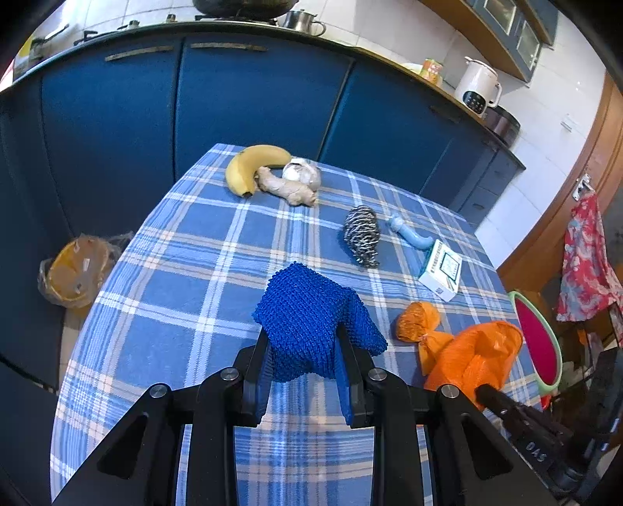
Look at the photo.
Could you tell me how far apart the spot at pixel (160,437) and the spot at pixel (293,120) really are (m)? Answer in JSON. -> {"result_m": 0.607}
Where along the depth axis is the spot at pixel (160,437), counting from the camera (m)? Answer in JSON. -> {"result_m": 0.045}
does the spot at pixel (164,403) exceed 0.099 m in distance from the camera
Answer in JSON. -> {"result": false}
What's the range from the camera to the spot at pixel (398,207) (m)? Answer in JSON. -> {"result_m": 0.376}
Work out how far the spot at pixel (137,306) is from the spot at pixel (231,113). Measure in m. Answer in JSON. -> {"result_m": 0.472}
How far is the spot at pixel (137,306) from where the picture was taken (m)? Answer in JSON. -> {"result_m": 0.156}
